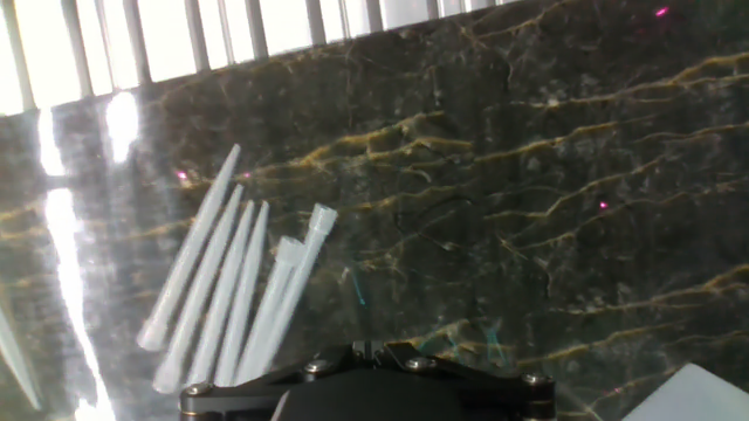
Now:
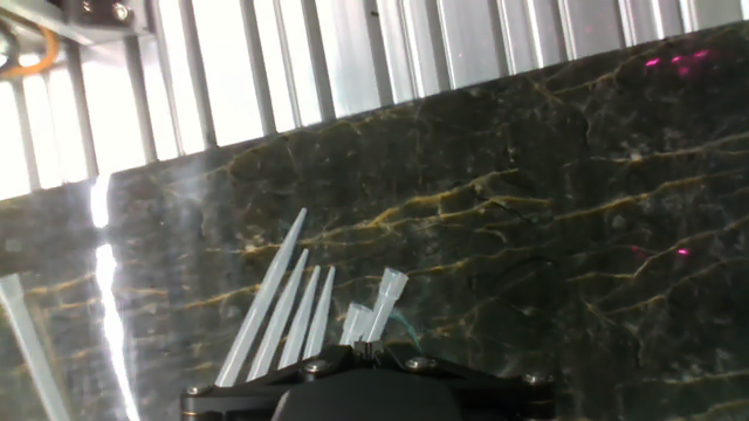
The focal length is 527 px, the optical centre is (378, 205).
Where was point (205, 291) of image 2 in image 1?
[142, 224]
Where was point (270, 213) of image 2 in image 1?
[204, 149]
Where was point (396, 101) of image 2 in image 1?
[327, 40]
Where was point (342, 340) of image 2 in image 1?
[273, 271]
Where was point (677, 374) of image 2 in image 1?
[581, 305]
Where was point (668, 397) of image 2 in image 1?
[572, 324]
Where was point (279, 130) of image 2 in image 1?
[212, 67]
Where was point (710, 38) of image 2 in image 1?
out of view
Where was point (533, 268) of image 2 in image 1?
[454, 206]
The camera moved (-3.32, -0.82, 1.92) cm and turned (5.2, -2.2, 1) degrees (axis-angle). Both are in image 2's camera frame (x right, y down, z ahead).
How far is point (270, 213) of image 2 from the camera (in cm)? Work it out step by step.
Same point in image 1: (204, 149)
Lens distortion: small
With the camera's turn undone = (204, 149) rotated by (-5.2, 2.2, -1) degrees = (227, 200)
Disparity in x = 227 - 270 = -43 px
Pixels from centre = 227 - 378 = -151 px
Depth = (focal length * move right - pixels from centre * move ahead) / disparity = (527 * (-3.32) - (-151) * 1.92) / (-43) = (-1749.64 - (-289.92)) / (-43) = -1459.72 / (-43) = 33.9 cm
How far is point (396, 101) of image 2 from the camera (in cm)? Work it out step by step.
Same point in image 1: (327, 40)
Lens distortion: small
With the camera's turn undone = (327, 40) rotated by (-5.2, 2.2, -1) degrees = (346, 92)
Disparity in x = 346 - 396 = -50 px
Pixels from centre = 346 - 378 = -32 px
Depth = (focal length * move right - pixels from centre * move ahead) / disparity = (527 * (-3.32) - (-32) * 1.92) / (-50) = (-1749.64 - (-61.44)) / (-50) = -1688.2 / (-50) = 33.8 cm
